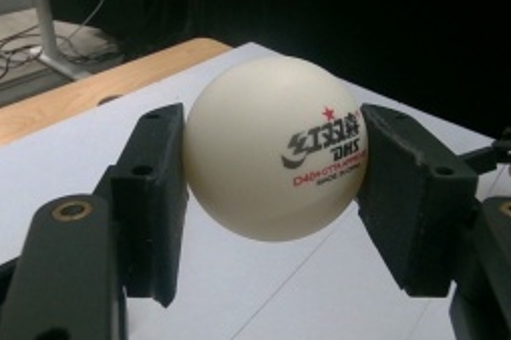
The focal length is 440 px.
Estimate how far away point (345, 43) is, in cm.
134.2
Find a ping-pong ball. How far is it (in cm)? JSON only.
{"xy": [274, 125], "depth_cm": 9.6}
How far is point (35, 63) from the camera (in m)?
1.999
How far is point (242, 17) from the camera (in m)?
1.596
